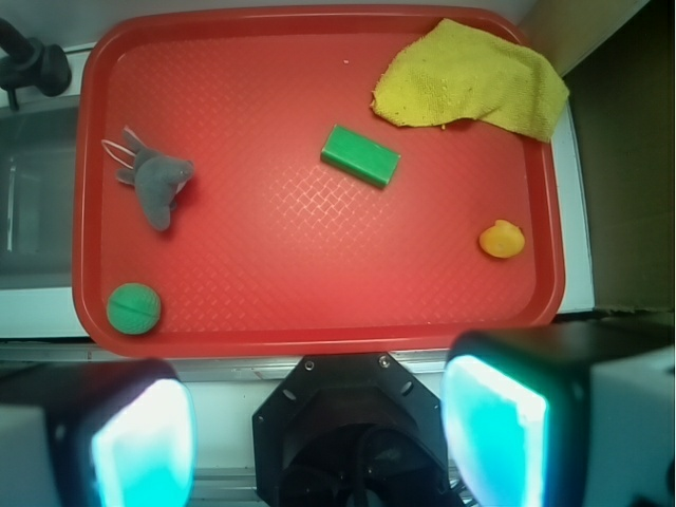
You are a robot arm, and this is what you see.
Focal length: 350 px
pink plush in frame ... NO
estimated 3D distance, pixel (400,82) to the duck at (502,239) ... 16.6 centimetres
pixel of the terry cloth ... (471,79)
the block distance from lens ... 29.7 centimetres
